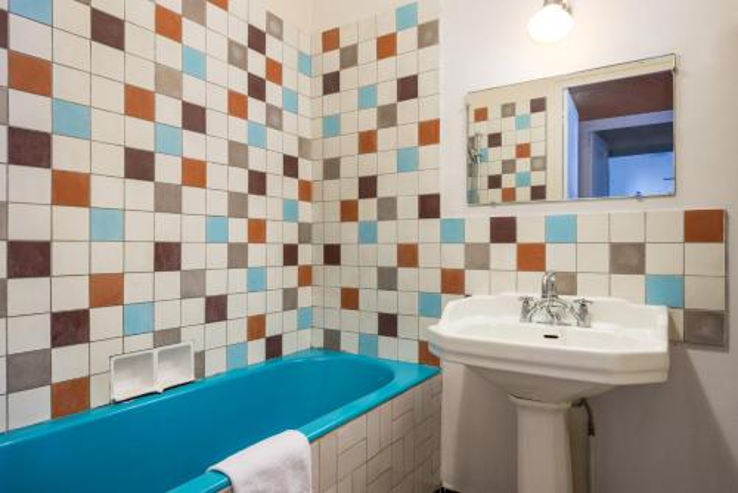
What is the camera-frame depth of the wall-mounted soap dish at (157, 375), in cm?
143.8
